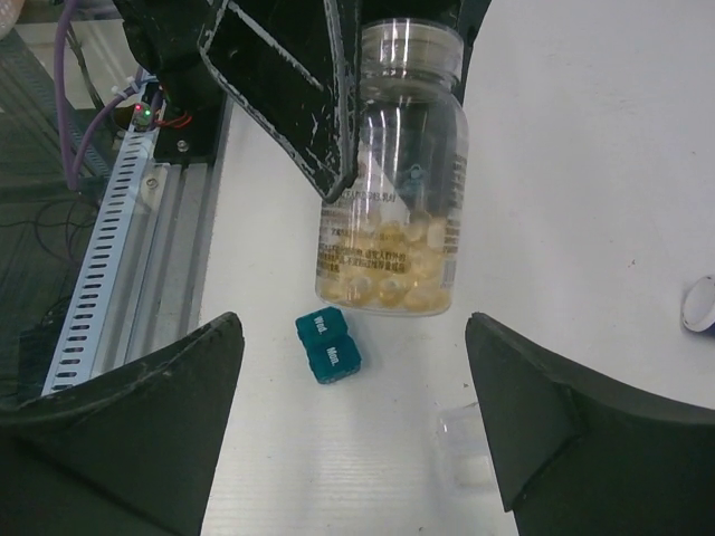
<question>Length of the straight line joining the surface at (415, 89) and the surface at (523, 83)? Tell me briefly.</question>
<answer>~0.480 m</answer>
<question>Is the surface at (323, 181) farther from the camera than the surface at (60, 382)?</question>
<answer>No</answer>
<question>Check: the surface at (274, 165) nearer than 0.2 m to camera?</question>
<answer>No</answer>
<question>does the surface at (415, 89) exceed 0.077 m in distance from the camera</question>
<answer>Yes</answer>
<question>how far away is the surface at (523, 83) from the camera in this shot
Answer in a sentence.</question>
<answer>I'd estimate 0.542 m.</answer>
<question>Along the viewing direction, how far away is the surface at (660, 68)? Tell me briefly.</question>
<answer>0.550 m, roughly.</answer>
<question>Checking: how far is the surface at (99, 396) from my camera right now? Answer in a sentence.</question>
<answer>That's 0.077 m.</answer>
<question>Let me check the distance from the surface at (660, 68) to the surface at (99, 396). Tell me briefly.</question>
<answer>About 0.700 m.</answer>
